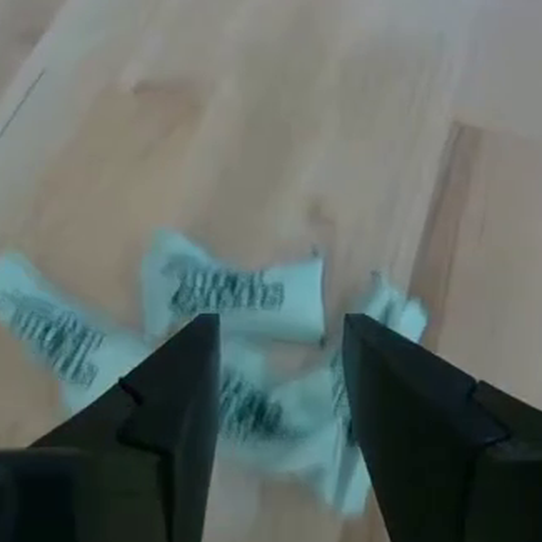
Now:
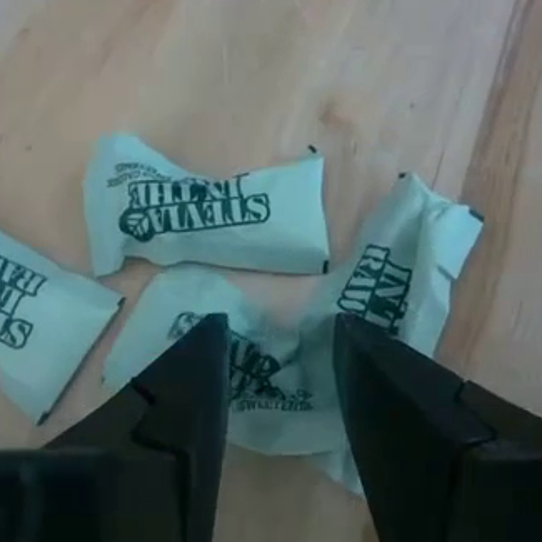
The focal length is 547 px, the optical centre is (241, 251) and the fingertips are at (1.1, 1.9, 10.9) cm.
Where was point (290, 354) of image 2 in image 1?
[294, 404]
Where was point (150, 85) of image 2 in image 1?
[183, 188]
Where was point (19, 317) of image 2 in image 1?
[87, 362]
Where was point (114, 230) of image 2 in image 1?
[166, 305]
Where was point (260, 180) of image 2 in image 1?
[278, 274]
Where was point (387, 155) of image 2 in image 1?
[359, 250]
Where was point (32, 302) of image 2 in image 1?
[97, 352]
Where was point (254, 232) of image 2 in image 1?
[271, 312]
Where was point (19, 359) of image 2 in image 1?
[84, 396]
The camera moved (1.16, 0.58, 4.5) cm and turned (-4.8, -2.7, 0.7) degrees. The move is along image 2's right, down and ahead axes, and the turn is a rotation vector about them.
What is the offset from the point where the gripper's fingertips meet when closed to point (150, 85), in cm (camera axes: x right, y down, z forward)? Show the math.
In image 1: (183, 188)
Lens distortion: small
Corrected for the turn = (183, 188) rotated by (4.8, 2.7, -0.7) degrees = (207, 142)
Shift in x = 207 - 150 = 57 px
Pixels from centre = 207 - 241 = -34 px
Depth = (focal length * move right - pixels from centre * move ahead) / shift = (547 * 1.16 - (-34) * 4.5) / 57 = (634.52 - (-153)) / 57 = 787.52 / 57 = 13.8 cm
Right of the camera = (x - centre x) * depth / focal length = (150 - 241) * 13.8 / 547 = -2.3 cm
Down from the camera = (y - centre y) * depth / focal length = (85 - 251) * 13.8 / 547 = -4.2 cm
From the fingertips = (right, down, depth) - fingertips = (-2.3, -4.2, 13.8) - (1.1, 1.9, 10.9) = (-3.4, -6.1, 2.9) cm
Between the fingers? no
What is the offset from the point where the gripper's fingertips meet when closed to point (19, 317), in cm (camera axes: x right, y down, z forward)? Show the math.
In image 1: (87, 362)
Lens distortion: small
Corrected for the turn = (87, 362) rotated by (4.8, 2.7, -0.7) degrees = (117, 316)
Shift in x = 117 - 19 = 98 px
Pixels from centre = 117 - 241 = -124 px
Depth = (focal length * move right - pixels from centre * move ahead) / shift = (547 * 1.16 - (-124) * 4.5) / 98 = (634.52 - (-558)) / 98 = 1192.52 / 98 = 12.2 cm
Right of the camera = (x - centre x) * depth / focal length = (19 - 241) * 12.2 / 547 = -5.0 cm
Down from the camera = (y - centre y) * depth / focal length = (317 - 251) * 12.2 / 547 = 1.5 cm
From the fingertips = (right, down, depth) - fingertips = (-5.0, 1.5, 12.2) - (1.1, 1.9, 10.9) = (-6.1, -0.4, 1.3) cm
Between the fingers? no
